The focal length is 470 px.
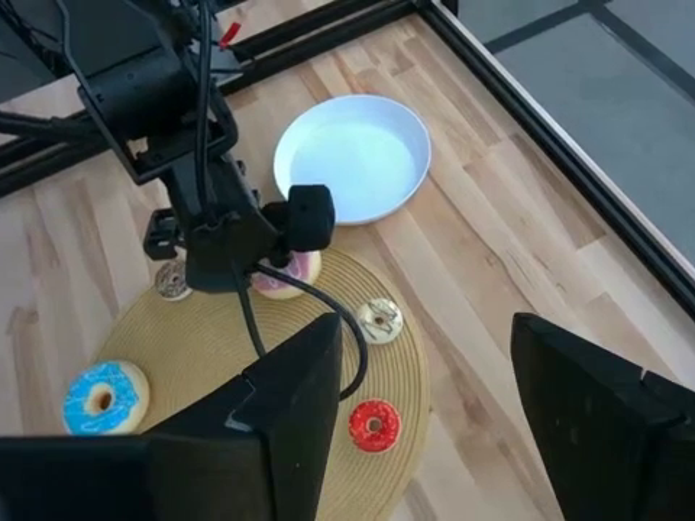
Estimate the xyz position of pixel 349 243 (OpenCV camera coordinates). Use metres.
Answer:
(0.004, -0.019, 0.554)

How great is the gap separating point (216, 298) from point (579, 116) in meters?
1.56

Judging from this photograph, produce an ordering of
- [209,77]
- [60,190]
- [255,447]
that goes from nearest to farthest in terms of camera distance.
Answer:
1. [255,447]
2. [209,77]
3. [60,190]

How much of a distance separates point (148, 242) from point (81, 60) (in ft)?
0.65

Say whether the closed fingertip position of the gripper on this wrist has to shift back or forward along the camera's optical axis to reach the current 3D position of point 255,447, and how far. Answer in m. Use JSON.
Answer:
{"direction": "back", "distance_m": 0.052}

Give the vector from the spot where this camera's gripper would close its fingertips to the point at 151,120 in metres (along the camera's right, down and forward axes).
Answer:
(-0.151, -0.112, 0.221)

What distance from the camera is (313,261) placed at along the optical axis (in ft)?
1.69

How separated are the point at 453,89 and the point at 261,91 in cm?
27.4

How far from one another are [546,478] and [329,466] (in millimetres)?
199

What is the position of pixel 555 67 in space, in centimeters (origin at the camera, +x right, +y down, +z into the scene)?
(80.1, -74.6, 174.2)

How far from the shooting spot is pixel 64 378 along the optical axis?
0.54m

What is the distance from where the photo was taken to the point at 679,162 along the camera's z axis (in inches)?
57.88

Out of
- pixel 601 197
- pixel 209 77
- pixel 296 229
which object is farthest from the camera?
pixel 601 197

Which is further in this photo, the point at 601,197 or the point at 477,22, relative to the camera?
the point at 477,22

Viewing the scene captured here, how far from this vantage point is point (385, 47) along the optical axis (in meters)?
0.69

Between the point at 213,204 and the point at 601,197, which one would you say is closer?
the point at 213,204

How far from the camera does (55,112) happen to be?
73.6 centimetres

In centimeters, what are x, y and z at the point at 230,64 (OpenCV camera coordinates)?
(-16.2, -27.6, 67.9)

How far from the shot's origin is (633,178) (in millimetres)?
1471

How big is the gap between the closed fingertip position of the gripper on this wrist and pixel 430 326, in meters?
0.39

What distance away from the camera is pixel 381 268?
1.749ft

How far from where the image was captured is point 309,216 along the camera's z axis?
1.465 ft

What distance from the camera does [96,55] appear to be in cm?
31.1

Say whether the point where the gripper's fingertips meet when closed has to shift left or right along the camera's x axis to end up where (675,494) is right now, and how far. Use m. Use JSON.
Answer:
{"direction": "right", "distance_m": 0.018}

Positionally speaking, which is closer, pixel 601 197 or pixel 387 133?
pixel 601 197

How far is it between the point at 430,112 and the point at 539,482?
45.6 centimetres
